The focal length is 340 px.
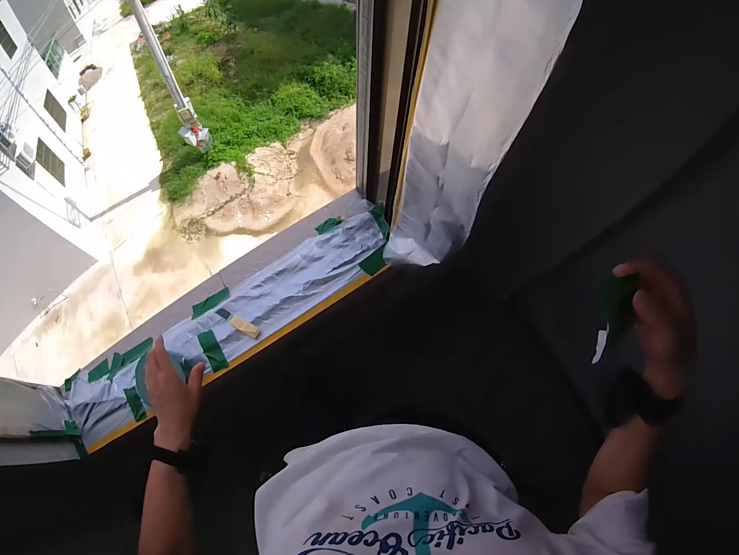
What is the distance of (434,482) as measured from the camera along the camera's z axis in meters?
0.322

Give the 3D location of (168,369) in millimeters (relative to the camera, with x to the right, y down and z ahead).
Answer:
(-301, 142, 432)

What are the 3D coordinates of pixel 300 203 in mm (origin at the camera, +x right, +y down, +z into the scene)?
(-1631, -1743, 7718)

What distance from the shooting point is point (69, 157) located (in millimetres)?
7309

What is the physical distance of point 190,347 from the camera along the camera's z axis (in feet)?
2.031

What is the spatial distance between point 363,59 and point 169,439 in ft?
2.035

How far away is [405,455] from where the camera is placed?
378 mm

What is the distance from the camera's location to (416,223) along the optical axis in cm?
58.5

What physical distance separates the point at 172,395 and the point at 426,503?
0.372 meters

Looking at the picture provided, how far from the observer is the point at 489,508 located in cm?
28.8

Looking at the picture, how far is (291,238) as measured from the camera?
0.747 metres

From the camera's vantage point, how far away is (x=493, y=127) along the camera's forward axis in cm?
26.6

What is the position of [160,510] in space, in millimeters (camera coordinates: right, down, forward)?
(-274, 316, 304)

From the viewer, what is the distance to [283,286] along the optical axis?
2.234 ft
